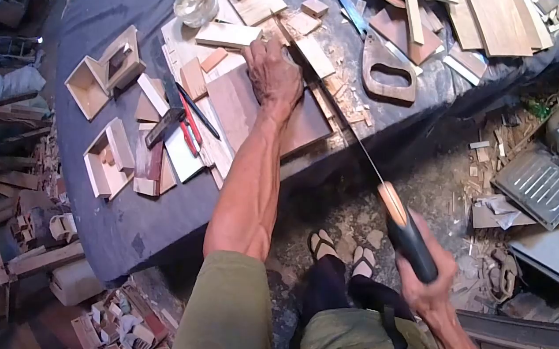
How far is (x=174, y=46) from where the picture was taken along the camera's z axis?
20.14 inches

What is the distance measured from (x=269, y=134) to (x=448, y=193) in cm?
112.6

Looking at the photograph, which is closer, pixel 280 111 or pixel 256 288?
pixel 256 288

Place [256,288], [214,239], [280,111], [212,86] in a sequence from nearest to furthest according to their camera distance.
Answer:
1. [256,288]
2. [214,239]
3. [280,111]
4. [212,86]

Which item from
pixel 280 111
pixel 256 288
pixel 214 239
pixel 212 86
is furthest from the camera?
pixel 212 86

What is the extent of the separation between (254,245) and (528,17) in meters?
0.758

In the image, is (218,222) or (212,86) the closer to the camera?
(218,222)

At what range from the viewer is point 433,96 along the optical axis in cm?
43.4

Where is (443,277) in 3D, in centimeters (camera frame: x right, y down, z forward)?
(19.0, 12.1, 25.9)

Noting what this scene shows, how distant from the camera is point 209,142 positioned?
0.480 m

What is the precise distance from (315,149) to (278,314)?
1.097 metres

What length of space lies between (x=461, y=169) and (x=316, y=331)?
1072 millimetres

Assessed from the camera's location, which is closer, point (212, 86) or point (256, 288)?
point (256, 288)

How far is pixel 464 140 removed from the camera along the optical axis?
1096 millimetres

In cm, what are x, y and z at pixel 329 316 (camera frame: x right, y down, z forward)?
(10.0, 31.3, 53.1)

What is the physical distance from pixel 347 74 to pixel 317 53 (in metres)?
0.075

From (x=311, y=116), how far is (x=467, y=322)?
1.286 metres

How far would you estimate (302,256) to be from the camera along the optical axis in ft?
4.100

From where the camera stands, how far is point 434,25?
419 millimetres

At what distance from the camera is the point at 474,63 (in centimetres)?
41.1

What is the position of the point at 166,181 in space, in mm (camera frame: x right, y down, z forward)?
(-231, 9, 514)

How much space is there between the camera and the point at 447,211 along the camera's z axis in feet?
3.646

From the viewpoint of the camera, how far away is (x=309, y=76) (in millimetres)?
439
